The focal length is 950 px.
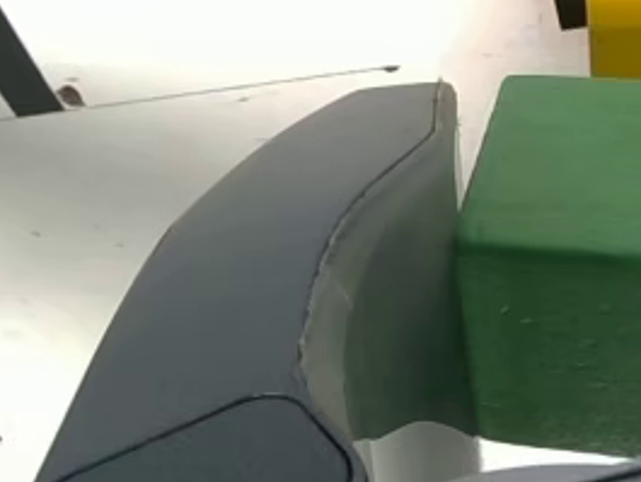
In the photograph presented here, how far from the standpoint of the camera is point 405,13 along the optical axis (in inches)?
10.46

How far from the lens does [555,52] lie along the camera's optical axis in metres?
0.261

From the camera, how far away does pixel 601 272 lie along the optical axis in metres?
0.106

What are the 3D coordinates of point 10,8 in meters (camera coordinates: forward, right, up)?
(0.305, -0.095, 0.073)

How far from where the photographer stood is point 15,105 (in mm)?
333

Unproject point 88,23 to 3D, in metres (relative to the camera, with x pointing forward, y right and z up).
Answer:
(0.300, -0.071, 0.067)

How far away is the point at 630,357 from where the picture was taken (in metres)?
0.112

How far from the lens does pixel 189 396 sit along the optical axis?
3.13 inches

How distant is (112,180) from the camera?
345mm

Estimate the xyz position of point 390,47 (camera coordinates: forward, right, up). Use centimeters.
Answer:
(27.5, 2.1, 5.7)

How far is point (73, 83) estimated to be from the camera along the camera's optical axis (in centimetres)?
31.9

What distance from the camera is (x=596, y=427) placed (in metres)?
0.121
